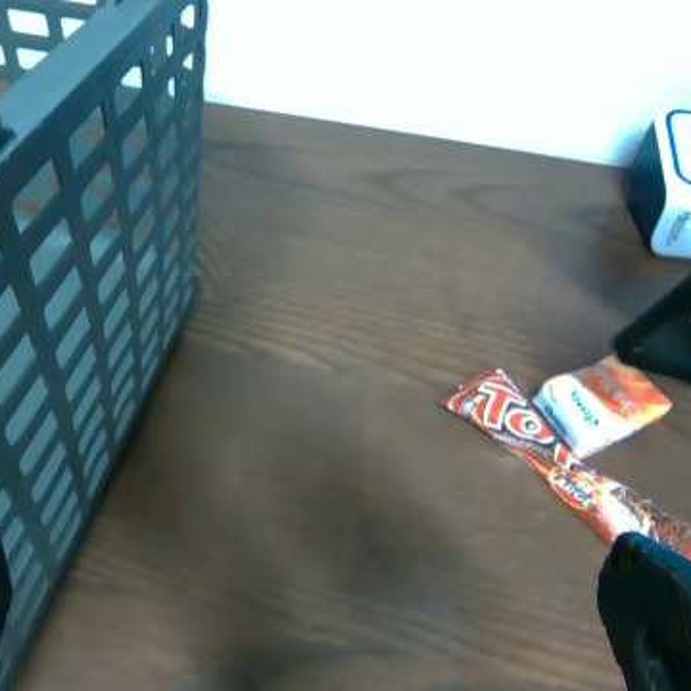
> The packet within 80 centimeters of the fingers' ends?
yep
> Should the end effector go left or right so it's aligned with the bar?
right
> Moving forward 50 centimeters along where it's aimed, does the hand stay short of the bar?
nope
